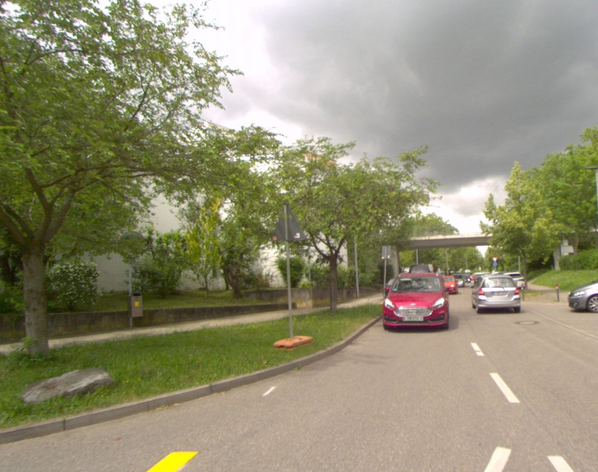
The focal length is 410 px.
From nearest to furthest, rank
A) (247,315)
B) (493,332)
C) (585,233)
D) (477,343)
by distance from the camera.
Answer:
(477,343) < (493,332) < (247,315) < (585,233)

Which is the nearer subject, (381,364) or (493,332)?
(381,364)

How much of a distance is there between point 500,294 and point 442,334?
3876 mm

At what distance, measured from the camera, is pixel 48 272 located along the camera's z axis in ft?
54.5

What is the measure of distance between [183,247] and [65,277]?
7.72 metres

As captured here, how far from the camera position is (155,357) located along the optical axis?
9.66 metres

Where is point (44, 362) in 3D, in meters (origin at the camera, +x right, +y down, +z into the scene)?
(-4.04, 2.14, 7.87)

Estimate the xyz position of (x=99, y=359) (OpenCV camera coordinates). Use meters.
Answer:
(-3.84, 2.53, 9.30)

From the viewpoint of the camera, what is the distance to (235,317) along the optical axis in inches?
714

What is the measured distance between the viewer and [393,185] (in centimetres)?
1441

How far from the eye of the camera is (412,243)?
134 feet

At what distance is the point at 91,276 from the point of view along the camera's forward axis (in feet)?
50.1

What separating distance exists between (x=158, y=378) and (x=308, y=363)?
2411mm

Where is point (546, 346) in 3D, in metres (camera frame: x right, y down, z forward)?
(5.68, 2.49, 8.27)

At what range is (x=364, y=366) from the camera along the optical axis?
7.34m

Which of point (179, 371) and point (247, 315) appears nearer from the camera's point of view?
point (179, 371)

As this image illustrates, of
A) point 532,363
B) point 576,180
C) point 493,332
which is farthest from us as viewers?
point 576,180

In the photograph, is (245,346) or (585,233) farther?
(585,233)

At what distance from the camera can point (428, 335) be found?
10971 mm

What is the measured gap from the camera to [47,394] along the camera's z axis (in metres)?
5.98

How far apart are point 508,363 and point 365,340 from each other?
402cm

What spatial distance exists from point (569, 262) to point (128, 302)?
32814 mm

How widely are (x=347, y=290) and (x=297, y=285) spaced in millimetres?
5759
